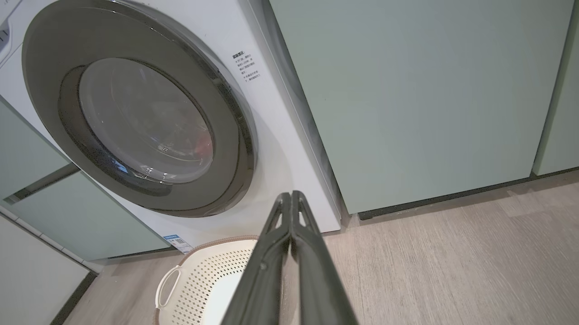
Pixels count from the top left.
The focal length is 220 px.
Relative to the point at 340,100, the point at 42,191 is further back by 28.3 cm.
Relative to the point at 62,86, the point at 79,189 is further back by 23.2 cm.
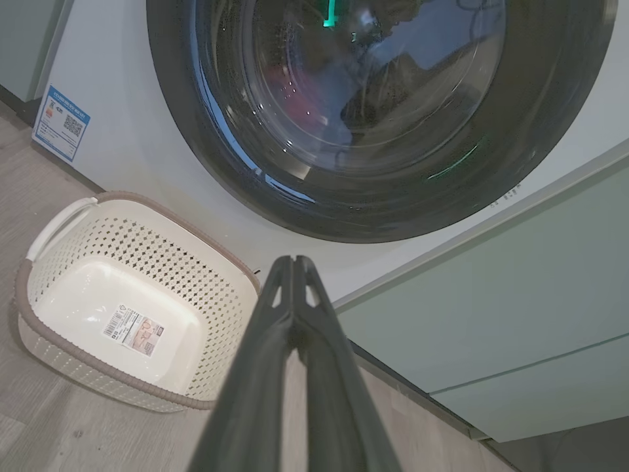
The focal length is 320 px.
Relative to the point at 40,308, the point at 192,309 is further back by 15.8 cm.
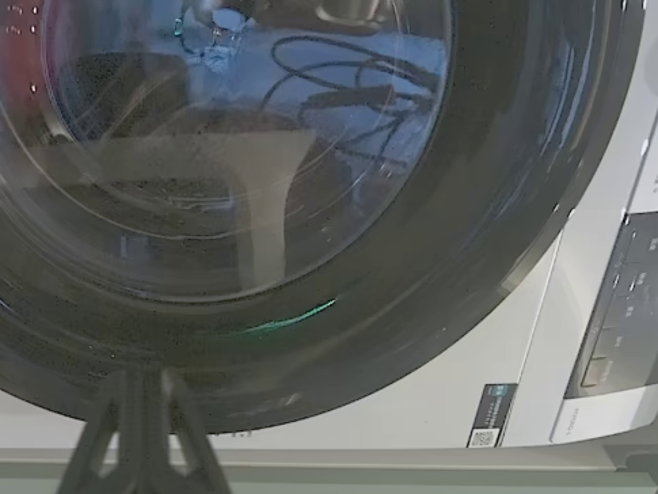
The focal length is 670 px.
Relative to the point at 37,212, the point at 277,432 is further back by 8.8 cm.
